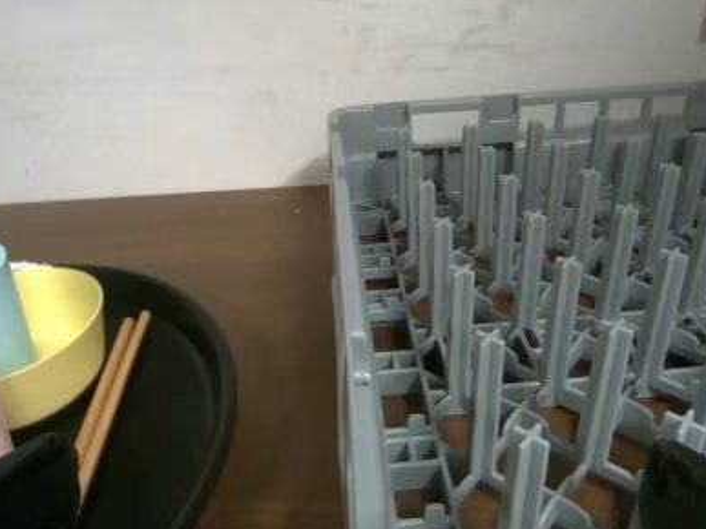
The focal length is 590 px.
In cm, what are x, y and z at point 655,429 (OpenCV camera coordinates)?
(14.8, 8.1, 29.0)

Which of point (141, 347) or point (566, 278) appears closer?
point (566, 278)

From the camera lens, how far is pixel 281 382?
367 millimetres

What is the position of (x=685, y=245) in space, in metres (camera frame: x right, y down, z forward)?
(0.254, -0.015, 0.449)

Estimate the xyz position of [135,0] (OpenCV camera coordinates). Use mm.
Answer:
(-197, -240, 531)

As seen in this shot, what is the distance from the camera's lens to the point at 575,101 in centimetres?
51.2

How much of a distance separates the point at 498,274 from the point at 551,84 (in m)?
0.261

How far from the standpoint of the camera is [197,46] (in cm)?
55.3

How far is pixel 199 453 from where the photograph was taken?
12.44 inches

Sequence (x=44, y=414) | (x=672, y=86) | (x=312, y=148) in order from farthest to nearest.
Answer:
1. (x=312, y=148)
2. (x=672, y=86)
3. (x=44, y=414)

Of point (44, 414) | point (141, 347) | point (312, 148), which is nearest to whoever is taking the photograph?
point (44, 414)

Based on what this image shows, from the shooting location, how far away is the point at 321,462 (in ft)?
1.023

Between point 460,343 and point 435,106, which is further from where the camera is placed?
point 435,106

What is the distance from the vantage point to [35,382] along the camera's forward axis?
1.065ft

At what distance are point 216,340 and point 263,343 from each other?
0.116ft

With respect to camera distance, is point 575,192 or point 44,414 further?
point 575,192

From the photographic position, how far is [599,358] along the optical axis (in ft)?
0.812

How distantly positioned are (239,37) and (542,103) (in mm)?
283

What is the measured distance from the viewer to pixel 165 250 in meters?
0.526

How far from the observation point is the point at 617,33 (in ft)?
1.829

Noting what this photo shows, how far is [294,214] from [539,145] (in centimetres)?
23.2

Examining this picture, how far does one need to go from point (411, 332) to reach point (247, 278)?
0.167 meters

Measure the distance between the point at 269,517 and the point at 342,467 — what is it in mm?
46
